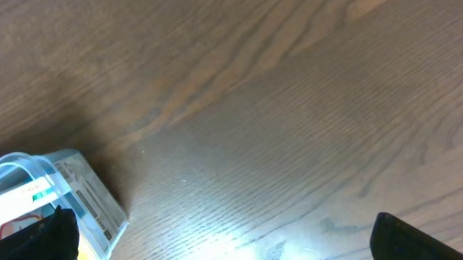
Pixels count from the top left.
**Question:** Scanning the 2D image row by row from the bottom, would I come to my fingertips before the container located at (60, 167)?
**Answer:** Yes

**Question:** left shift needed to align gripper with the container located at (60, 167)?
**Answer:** Yes

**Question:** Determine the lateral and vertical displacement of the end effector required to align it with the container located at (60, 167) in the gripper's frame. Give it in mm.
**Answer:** Left: 154 mm / down: 80 mm

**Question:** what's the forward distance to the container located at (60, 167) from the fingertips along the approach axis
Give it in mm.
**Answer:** 163 mm

